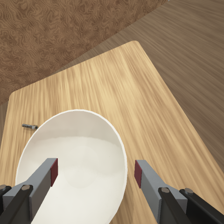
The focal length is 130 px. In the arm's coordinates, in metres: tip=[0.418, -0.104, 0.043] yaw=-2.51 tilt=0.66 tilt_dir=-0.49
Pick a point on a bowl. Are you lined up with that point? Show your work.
Bowl: pixel (79, 168)
Where the gripper would land if lowered vertically: (113, 169)
Gap right in the image ≈ -0.068 m
Gap up in the image ≈ 0.002 m
Image right, in the arm's axes = (cos(yaw), sin(yaw)) = (cos(-2.51), sin(-2.51)) = (-0.807, -0.590)
Image up, in the arm's axes = (-sin(yaw), cos(yaw)) = (0.590, -0.807)
Move = gap right × image right + gap up × image up = -0.068 × (-0.807, -0.590) + 0.002 × (0.590, -0.807) = (0.056, 0.039) m
New position = tip + move = (0.418, -0.104) + (0.056, 0.039) = (0.474, -0.065) m
Length of the move = √(0.056² + 0.039²) = 0.068 m
Lined up (within 0.02 m)? 0.068 ≥ 0.02, so no
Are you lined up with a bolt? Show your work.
Bolt: pixel (29, 126)
Where the gripper would land if lowered vertically: (113, 169)
Gap right in the image ≈ -0.205 m
Gap up in the image ≈ 0.093 m
Image right, in the arm's axes = (cos(yaw), sin(yaw)) = (cos(-2.51), sin(-2.51)) = (-0.807, -0.590)
Image up, in the arm's axes = (-sin(yaw), cos(yaw)) = (0.590, -0.807)
Move = gap right × image right + gap up × image up = -0.205 × (-0.807, -0.590) + 0.093 × (0.590, -0.807) = (0.220, 0.046) m
New position = tip + move = (0.418, -0.104) + (0.220, 0.046) = (0.638, -0.058) m
Length of the move = √(0.220² + 0.046²) = 0.225 m
Lined up (within 0.02 m)? 0.225 ≥ 0.02, so no
